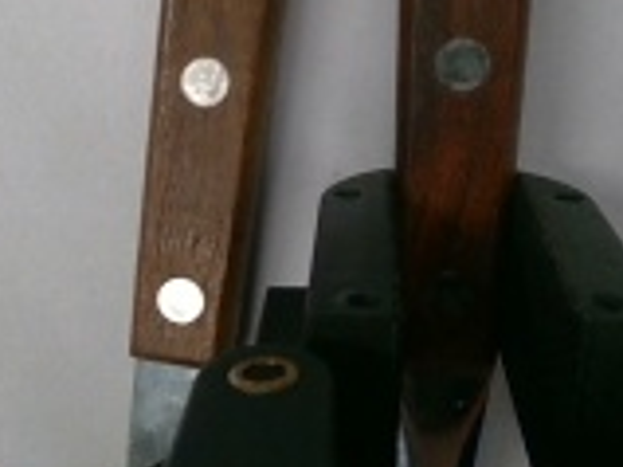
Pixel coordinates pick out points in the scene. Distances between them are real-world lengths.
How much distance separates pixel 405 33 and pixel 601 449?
43 millimetres

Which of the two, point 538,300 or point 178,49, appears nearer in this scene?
point 538,300

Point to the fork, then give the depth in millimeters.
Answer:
[472,17], 82 millimeters

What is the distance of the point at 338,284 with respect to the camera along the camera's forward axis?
76 millimetres

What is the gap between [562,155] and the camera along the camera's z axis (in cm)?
10.0

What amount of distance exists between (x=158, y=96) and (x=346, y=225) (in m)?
0.033

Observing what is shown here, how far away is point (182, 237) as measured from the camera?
0.106 metres

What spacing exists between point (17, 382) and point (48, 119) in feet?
0.123

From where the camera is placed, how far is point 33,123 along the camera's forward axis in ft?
0.382

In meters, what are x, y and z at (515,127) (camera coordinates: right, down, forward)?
(0.021, -0.011, 0.086)

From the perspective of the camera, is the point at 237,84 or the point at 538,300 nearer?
the point at 538,300

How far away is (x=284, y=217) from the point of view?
0.114m

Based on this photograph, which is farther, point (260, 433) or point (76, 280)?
point (76, 280)

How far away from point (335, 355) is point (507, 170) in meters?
0.029

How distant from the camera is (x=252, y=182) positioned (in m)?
0.108

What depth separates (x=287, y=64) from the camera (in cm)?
11.1

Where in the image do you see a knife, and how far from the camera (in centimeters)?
[209,41], 10.1 centimeters

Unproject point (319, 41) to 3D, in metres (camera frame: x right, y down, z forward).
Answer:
(0.001, -0.025, 0.109)

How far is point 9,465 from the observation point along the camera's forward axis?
12.6cm
